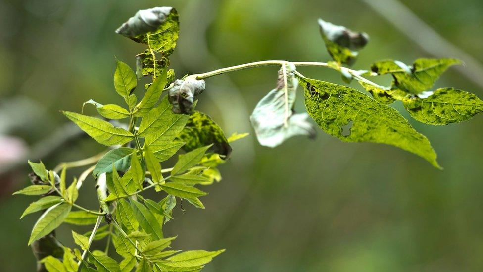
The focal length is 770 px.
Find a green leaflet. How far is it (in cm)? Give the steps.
Position in the image: (362, 118)
Endpoints: (301, 82), (435, 153)
Apparent size = √((435 - 301)² + (153 - 82)²) = 152 px
Actual size ≈ 7.5 cm
Depth = focal length · actual size / apparent size = 770 · 7.5 / 152 = 38.0 cm
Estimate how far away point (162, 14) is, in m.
0.360
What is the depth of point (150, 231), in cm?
36.1
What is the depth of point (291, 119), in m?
0.365
